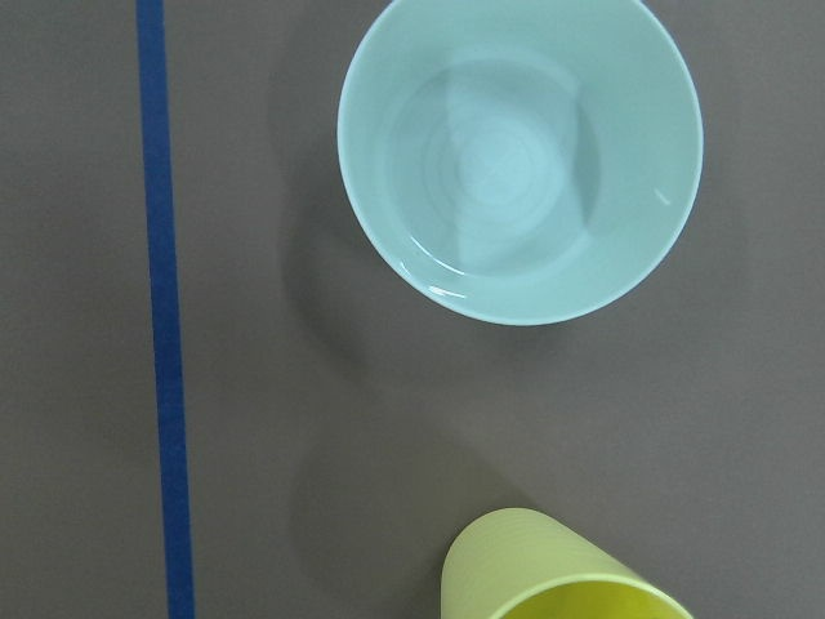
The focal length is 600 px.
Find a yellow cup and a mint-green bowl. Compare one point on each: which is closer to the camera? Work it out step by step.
Yellow cup: pixel (517, 564), depth ≈ 17.9 cm
Mint-green bowl: pixel (520, 136), depth ≈ 23.7 cm
Comparison: 17.9 < 23.7
Answer: yellow cup
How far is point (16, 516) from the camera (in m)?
0.224
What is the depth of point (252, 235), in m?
0.230
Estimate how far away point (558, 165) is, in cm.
23.8
